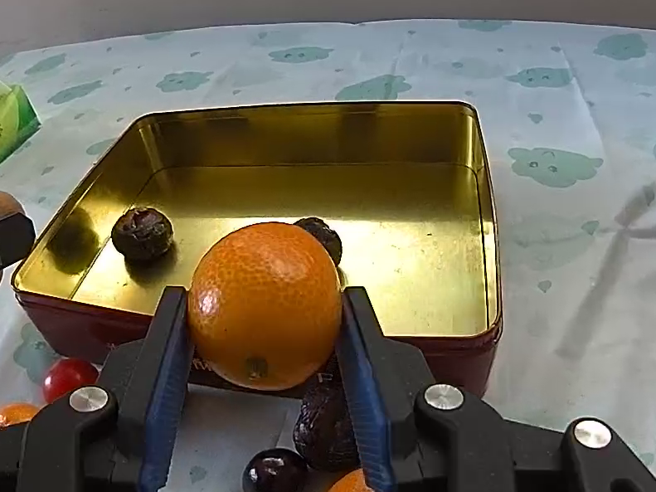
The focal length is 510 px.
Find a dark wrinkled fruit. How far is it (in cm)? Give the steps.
Position in the image: (143, 235)
Opposite edges: (122, 255), (163, 215)
Size in pixels = sqrt((163 - 122)^2 + (255 - 215)^2) = 57 px
Physical size ≈ 3.6 cm
Depth = focal length * physical size / size in pixels = 510 * 3.6 / 57 = 32.2 cm
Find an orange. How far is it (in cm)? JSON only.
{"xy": [263, 302], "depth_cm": 10.4}
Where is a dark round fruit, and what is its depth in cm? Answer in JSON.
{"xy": [276, 474], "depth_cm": 16.8}
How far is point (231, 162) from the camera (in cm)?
37.4
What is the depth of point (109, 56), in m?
0.656
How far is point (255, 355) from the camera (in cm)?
10.3
